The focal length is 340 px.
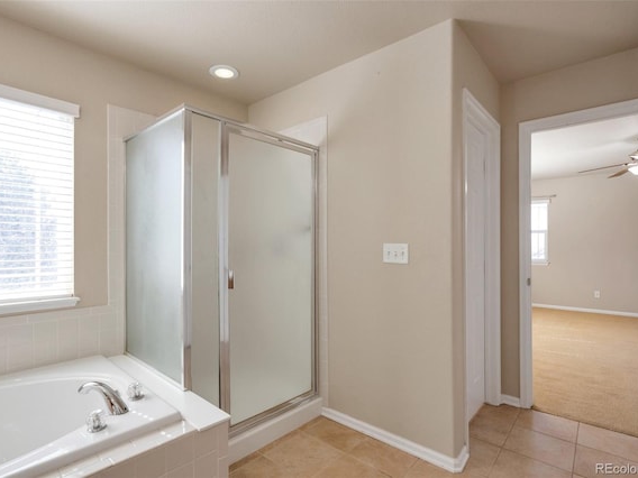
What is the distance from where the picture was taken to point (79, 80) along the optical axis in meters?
2.10

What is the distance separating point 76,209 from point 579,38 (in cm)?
325

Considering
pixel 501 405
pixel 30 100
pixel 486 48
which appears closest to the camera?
pixel 30 100

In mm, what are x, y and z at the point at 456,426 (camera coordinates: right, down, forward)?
(755, 1036, 1907)

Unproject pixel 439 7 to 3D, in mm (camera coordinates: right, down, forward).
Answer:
(636, -1226, 1828)

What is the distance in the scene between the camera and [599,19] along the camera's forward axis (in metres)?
1.94

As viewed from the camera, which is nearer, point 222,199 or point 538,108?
point 222,199

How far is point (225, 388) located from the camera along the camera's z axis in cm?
197

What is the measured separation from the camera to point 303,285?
2472mm

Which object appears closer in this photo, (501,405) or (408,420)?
(408,420)

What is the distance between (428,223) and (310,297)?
101 centimetres

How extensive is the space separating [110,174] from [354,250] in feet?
5.59

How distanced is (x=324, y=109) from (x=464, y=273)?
1.52 metres

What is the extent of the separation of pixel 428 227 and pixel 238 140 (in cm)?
124

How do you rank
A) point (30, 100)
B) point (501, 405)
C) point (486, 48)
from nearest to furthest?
point (30, 100) → point (486, 48) → point (501, 405)

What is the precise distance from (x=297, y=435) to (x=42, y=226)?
6.63ft

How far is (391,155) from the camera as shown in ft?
7.09

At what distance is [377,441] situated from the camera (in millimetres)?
2145

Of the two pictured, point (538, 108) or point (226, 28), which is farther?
point (538, 108)

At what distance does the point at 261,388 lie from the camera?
85.4 inches

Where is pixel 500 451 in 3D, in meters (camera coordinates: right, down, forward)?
(1.08, 1.27, 2.08)

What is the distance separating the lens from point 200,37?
6.81 ft

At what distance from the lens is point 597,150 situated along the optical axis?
15.7ft
